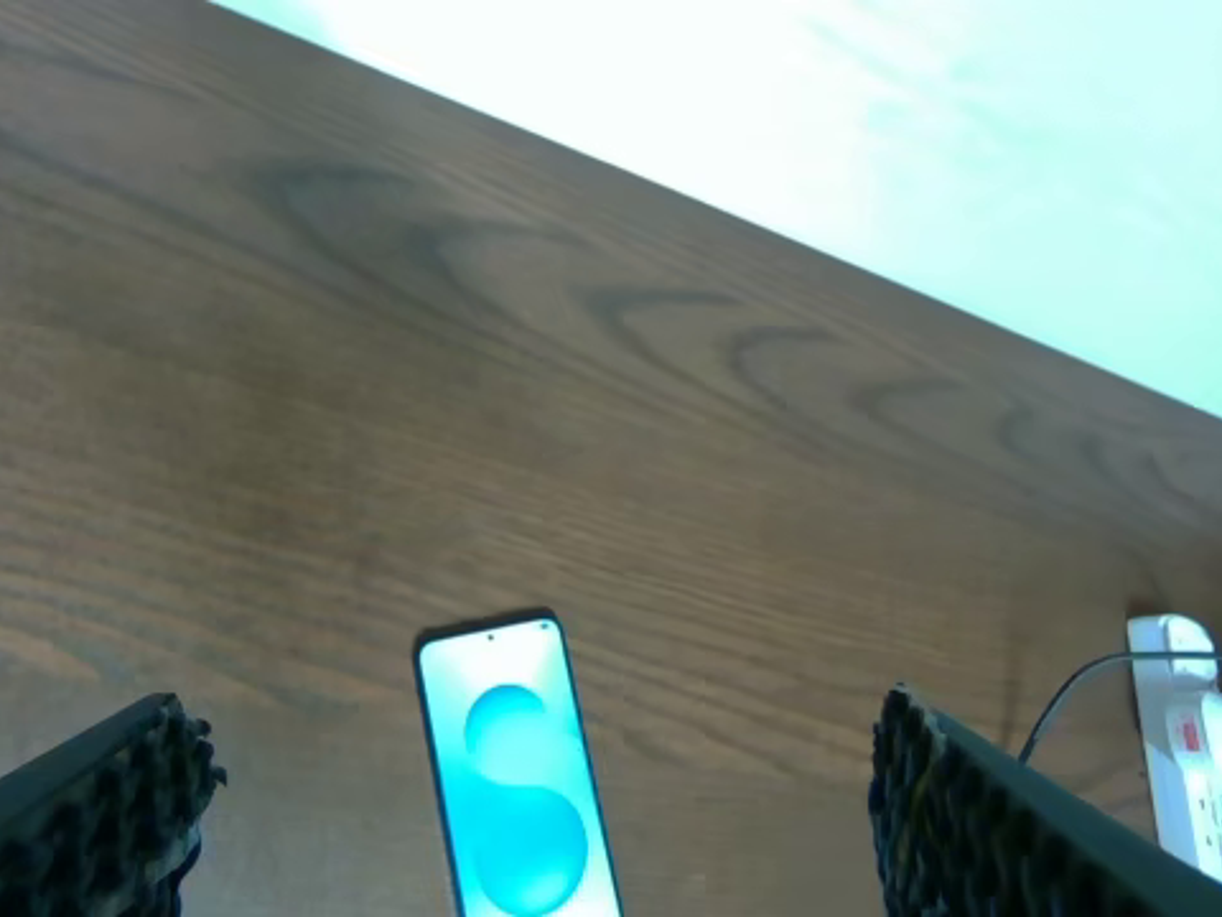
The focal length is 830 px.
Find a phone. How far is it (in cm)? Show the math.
Pixel: (528, 844)
Opposite edges: (437, 787), (590, 759)
Size in the image = √((590 - 437)² + (787 - 759)²) = 156 px
Real size ≈ 7.4 cm
Distance from the camera = focal length · real size / size in the image = 830 · 7.4 / 156 = 39.4 cm
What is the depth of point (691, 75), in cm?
45.6
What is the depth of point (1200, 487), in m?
0.689
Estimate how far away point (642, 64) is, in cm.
45.3
